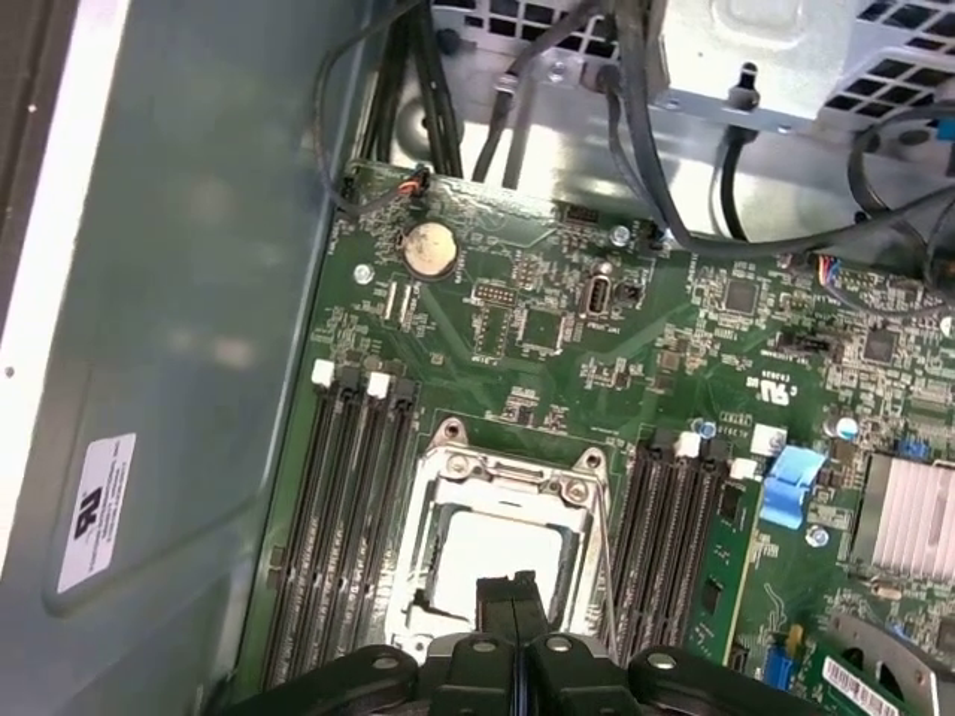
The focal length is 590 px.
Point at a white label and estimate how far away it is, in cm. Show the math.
Pixel: (94, 525)
Edge pixels: (82, 581), (112, 437)
Span in the image = √((112 − 82)² + (581 − 437)²) = 147 px
Physical span ≈ 3.0 cm
Depth = focal length × physical span / span in the image = 590 × 3.0 / 147 = 12.0 cm
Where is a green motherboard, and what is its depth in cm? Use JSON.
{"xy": [548, 327], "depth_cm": 23.0}
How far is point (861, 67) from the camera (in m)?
0.21
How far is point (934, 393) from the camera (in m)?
0.23
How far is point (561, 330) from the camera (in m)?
0.23
